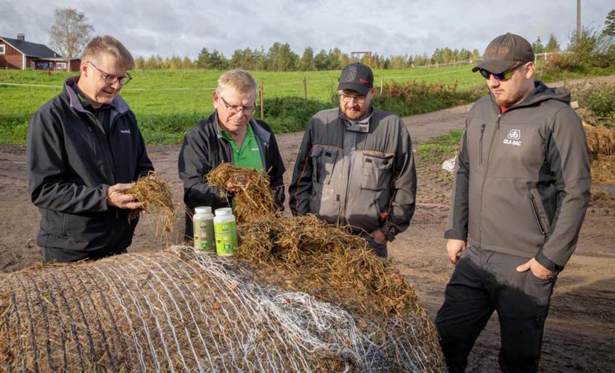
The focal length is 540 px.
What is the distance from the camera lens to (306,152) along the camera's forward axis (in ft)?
13.9

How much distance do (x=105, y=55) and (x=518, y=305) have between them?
2.98 meters

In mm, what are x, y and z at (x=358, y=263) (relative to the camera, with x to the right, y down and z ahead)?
(280, 426, 2988)

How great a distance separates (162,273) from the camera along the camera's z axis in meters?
2.66

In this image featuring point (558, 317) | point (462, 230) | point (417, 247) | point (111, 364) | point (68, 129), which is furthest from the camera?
point (417, 247)

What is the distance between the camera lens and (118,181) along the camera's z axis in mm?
3480

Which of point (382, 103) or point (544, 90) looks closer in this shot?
point (544, 90)

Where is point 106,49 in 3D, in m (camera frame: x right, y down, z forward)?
(-1.20, -0.82, 3.24)

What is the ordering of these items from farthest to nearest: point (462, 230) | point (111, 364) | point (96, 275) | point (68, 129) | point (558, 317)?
point (558, 317)
point (462, 230)
point (68, 129)
point (96, 275)
point (111, 364)

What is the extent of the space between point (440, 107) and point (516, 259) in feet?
75.1

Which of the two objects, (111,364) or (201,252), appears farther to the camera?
(201,252)

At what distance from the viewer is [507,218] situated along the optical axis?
3498 millimetres

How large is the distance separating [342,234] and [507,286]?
117cm

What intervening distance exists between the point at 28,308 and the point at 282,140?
14637 mm

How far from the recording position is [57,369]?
6.83 ft

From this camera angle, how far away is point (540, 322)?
11.2 feet

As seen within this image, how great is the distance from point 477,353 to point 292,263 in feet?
9.03

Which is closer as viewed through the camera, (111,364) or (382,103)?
(111,364)

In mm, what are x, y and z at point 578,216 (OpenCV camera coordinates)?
(1610, 180, 3223)

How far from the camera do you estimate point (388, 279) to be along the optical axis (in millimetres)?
3010

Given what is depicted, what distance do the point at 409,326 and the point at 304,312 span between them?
640mm

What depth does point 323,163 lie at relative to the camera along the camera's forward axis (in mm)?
4051

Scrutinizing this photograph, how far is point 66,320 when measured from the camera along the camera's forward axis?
7.38 feet
